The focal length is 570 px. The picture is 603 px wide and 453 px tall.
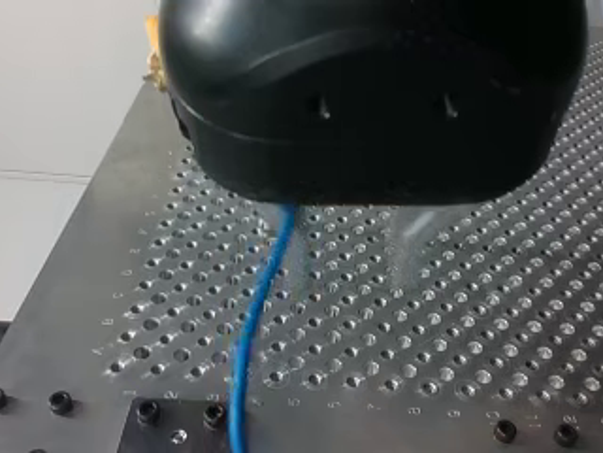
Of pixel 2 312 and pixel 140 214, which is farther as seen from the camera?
pixel 2 312

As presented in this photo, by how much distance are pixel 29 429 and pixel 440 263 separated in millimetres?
256

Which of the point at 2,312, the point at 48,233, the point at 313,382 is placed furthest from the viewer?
the point at 48,233

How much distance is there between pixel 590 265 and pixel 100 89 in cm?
127.2

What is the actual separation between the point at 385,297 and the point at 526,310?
0.287ft

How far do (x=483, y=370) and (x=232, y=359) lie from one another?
13.6 cm

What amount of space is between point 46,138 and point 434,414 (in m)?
1.45

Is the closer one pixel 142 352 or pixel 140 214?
pixel 142 352

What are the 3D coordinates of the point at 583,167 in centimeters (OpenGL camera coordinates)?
(24.4, 5.1, -49.8)

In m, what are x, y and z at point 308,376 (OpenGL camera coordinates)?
(0.003, -0.078, -0.295)

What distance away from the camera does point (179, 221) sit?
0.39 meters

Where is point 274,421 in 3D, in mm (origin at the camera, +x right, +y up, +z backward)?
(-13, -94, -272)

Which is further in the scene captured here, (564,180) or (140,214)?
(564,180)

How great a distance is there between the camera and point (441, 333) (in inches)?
12.94

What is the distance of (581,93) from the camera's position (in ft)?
2.05

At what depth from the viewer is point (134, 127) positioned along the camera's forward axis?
1.592ft

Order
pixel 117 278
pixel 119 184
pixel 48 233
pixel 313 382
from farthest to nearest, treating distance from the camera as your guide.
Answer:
pixel 48 233 > pixel 119 184 > pixel 117 278 > pixel 313 382

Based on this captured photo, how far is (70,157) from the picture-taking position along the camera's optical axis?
153.1cm

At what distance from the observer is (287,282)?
1.149 ft

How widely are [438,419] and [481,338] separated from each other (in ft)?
0.22

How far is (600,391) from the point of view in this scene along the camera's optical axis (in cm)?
30.4

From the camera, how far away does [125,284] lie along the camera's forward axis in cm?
33.7

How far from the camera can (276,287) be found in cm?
34.5
